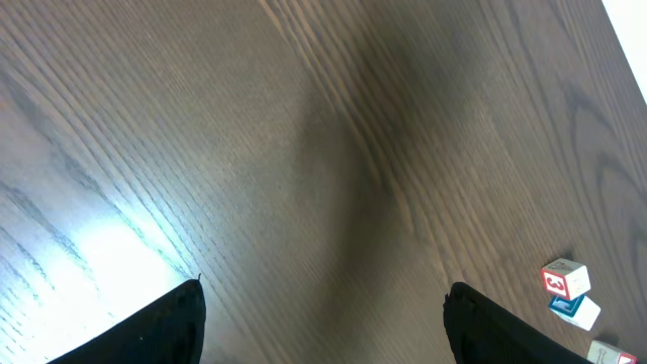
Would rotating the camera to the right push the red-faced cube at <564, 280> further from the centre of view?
no
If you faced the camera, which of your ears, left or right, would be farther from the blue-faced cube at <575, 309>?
right
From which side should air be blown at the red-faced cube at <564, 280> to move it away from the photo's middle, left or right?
left
